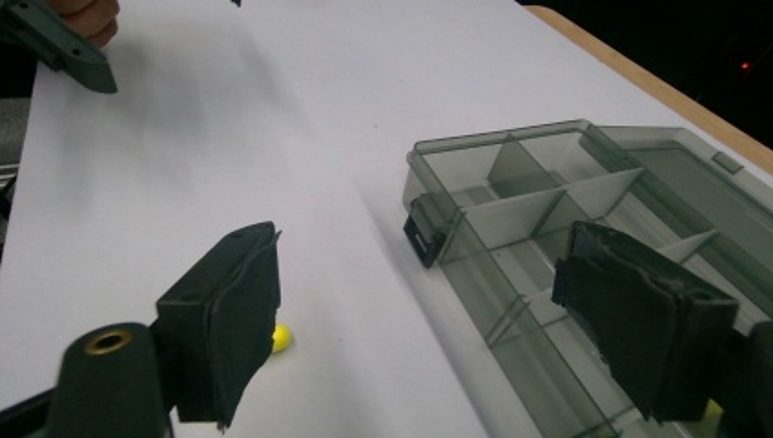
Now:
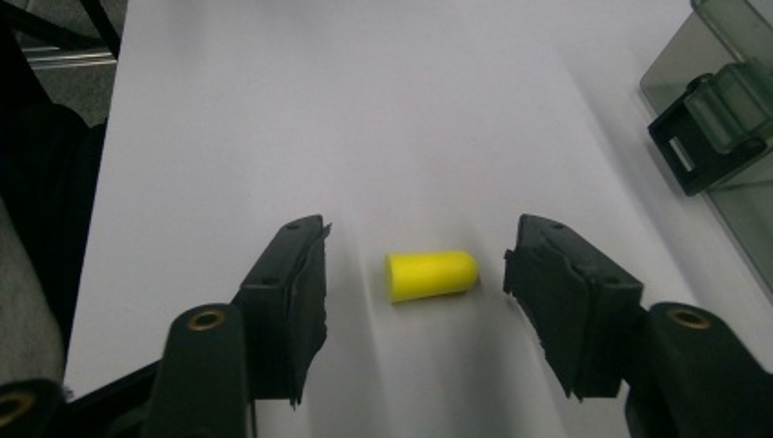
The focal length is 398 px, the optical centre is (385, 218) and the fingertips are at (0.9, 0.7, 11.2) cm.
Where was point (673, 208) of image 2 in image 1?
[422, 278]
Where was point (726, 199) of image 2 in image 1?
[451, 269]
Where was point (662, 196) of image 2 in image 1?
[416, 271]
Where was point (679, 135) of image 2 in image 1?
[415, 233]
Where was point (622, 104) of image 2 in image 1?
[393, 214]
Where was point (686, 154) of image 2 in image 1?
[423, 243]
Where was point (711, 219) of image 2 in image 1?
[446, 282]
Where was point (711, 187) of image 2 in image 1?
[437, 262]
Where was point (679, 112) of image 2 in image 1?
[412, 219]
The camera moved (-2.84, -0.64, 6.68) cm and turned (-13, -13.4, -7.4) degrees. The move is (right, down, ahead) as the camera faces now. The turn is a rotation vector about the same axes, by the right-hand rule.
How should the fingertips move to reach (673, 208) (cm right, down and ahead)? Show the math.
Match in image 1: (422, 278)
Lens distortion: small
Corrected for the turn = (422, 278) rotated by (13, 13.4, 7.4) degrees = (516, 198)
Disparity in x = 516 - 673 = -157 px
Pixels from centre = 516 - 385 = 131 px
Depth = (focal length × move right - pixels from centre × move ahead) / disparity = (398 × (-2.84) - 131 × 6.68) / (-157) = (-1130.32 - 875.08) / (-157) = -2005.4 / (-157) = 12.8 cm
Right of the camera = (x - centre x) × depth / focal length = (673 - 385) × 12.8 / 398 = 9.3 cm
Down from the camera = (y - centre y) × depth / focal length = (208 - 218) × 12.8 / 398 = -0.3 cm
Offset = (right, down, depth) - fingertips = (9.3, -0.3, 12.8) - (0.9, 0.7, 11.2) = (8.4, -1.0, 1.6) cm
Between the fingers? no
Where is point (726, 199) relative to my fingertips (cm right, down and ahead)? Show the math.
Match in image 1: (451, 269)
Lens distortion: small
Corrected for the turn = (451, 269) rotated by (13, 13.4, 7.4) degrees = (550, 193)
Disparity in x = 550 - 726 = -176 px
Pixels from centre = 550 - 385 = 165 px
Depth = (focal length × move right - pixels from centre × move ahead) / disparity = (398 × (-2.84) - 165 × 6.68) / (-176) = (-1130.32 - 1102.2) / (-176) = -2232.52 / (-176) = 12.7 cm
Right of the camera = (x - centre x) × depth / focal length = (726 - 385) × 12.7 / 398 = 10.9 cm
Down from the camera = (y - centre y) × depth / focal length = (199 - 218) × 12.7 / 398 = -0.6 cm
Offset = (right, down, depth) - fingertips = (10.9, -0.6, 12.7) - (0.9, 0.7, 11.2) = (10.0, -1.3, 1.5) cm
Between the fingers? no
